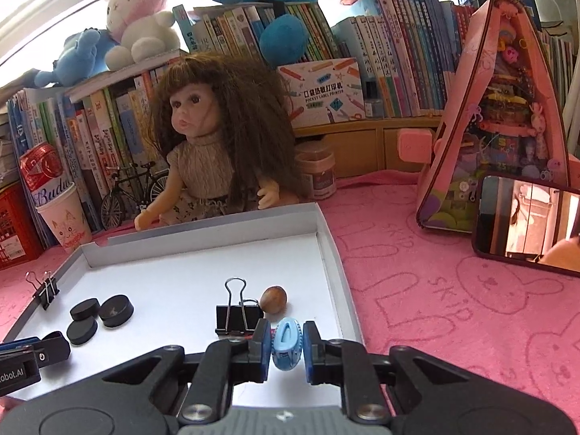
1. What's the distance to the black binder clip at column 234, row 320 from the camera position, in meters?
0.213m
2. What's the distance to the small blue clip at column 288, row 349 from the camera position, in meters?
0.117m
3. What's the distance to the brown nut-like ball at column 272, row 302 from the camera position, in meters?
0.220m
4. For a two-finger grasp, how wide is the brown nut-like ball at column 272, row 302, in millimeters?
20mm
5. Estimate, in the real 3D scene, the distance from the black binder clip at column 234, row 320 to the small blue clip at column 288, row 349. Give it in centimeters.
10.3cm
